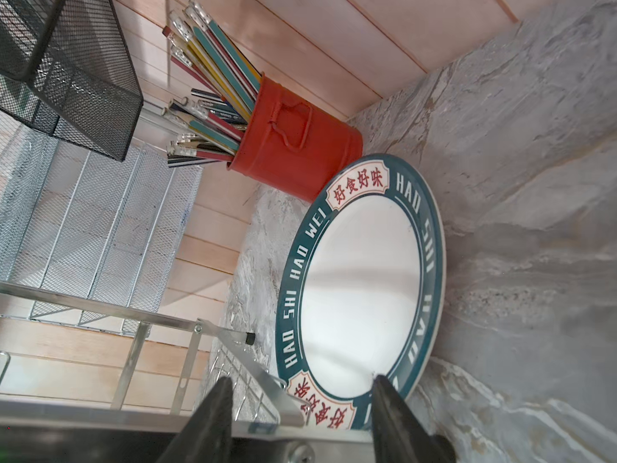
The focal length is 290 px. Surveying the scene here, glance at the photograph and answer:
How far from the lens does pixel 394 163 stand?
0.202 m

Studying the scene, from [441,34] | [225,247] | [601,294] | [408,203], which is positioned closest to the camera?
[601,294]

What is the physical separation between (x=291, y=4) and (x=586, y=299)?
287 millimetres

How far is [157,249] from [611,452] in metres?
0.600

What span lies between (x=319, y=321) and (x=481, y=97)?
199 millimetres

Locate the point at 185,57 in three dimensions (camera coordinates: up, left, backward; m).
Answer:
(0.135, 0.103, -0.233)

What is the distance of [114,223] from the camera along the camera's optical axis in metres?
0.533

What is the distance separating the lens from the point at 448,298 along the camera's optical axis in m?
0.161

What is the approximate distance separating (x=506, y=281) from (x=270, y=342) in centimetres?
28.0

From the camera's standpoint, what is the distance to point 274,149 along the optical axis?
0.255 meters

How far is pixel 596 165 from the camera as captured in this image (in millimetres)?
121

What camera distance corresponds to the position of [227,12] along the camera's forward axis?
0.291m

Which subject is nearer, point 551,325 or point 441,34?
point 551,325

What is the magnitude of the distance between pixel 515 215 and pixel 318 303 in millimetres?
172

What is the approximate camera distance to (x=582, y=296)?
4.45 inches

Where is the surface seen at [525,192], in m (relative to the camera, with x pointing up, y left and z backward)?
(0.018, -0.106, -0.142)

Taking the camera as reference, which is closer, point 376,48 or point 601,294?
point 601,294

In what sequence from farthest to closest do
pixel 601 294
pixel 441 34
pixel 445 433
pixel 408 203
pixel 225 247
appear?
pixel 225 247
pixel 441 34
pixel 408 203
pixel 445 433
pixel 601 294

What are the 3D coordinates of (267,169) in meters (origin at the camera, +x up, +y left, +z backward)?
(0.055, 0.040, -0.272)

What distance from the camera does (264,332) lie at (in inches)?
14.96

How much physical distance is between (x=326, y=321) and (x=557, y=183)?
0.589 ft

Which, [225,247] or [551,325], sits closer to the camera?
[551,325]

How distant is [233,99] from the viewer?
0.238 m
